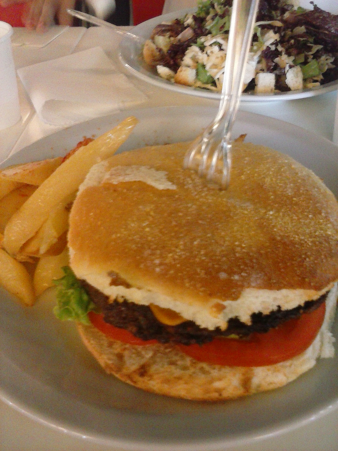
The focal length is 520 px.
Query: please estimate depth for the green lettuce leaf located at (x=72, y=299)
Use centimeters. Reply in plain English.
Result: 25.4 cm from the camera.
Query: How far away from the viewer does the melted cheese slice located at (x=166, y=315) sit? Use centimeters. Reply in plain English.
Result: The depth is 23.4 cm.
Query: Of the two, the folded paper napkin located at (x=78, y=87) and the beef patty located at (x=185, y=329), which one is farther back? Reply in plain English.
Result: The folded paper napkin, it's more distant.
